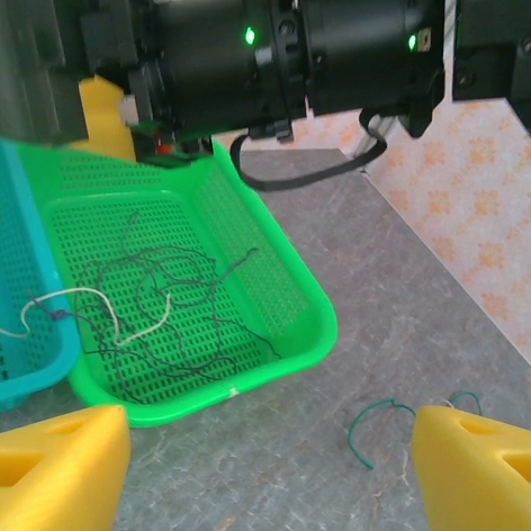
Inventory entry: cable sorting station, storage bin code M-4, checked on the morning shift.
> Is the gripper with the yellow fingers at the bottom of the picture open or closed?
The gripper is open.
> How far left/right must the TCP travel to sit in line with the green basket @ (304, 340)? (in cm)
Should be 3.6 cm right.
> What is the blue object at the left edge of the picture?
A blue plastic basket.
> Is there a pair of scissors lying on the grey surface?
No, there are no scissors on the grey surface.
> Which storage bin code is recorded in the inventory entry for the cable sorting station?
M-4
